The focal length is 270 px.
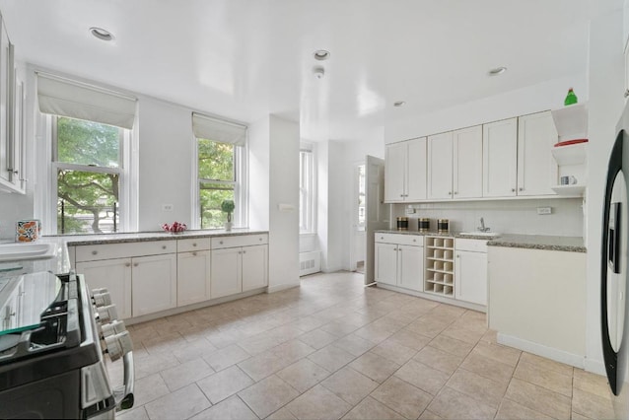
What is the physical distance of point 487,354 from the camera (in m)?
2.30

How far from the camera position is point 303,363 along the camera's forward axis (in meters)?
2.14

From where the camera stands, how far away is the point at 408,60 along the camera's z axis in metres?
2.60

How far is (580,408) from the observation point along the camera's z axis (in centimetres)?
167

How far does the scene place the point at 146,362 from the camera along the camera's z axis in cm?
216

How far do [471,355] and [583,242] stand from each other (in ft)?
4.76

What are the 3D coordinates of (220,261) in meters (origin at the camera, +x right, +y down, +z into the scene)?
(-1.21, 0.66, 3.50)

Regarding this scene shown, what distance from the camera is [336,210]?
5539 mm

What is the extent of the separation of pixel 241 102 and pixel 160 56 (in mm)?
1139

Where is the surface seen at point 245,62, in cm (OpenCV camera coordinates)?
(-66, -141, 262)

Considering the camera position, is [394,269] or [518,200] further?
[394,269]

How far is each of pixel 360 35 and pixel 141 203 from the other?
3.02 meters

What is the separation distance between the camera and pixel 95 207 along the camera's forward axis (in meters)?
3.15

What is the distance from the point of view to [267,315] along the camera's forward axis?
3157 mm

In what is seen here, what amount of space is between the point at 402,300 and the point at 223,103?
3.53 m

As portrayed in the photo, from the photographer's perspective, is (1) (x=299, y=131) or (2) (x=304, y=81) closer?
(2) (x=304, y=81)

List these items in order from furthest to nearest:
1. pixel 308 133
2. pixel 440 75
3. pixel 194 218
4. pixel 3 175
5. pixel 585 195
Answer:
pixel 308 133 → pixel 194 218 → pixel 440 75 → pixel 585 195 → pixel 3 175

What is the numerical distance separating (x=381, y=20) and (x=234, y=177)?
306cm

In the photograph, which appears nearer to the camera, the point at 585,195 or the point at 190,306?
the point at 585,195

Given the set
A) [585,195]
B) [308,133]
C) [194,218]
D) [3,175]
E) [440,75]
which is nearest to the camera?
[3,175]

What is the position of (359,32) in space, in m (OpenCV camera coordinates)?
(0.36, -1.42, 2.19)

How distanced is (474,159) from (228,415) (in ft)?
12.2

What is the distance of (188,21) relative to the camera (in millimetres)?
2054
